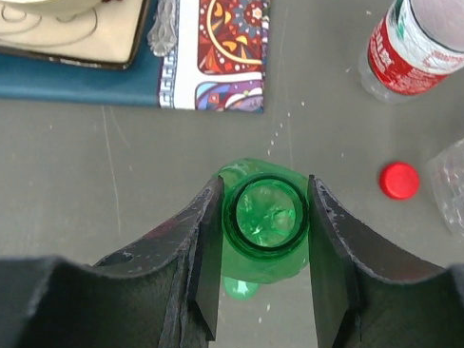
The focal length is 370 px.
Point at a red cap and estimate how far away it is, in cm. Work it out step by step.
Location: (399, 180)
Edge pixels: (379, 180), (419, 180)
Apparent size = 419 - 379 = 40 px
Physical size ≈ 3.4 cm
Depth = focal length * physical size / apparent size = 370 * 3.4 / 40 = 31.4 cm
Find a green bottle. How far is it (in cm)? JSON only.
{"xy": [264, 211], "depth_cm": 15.2}
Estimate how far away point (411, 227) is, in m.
0.315
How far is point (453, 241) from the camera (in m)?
0.315
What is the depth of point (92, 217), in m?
0.301
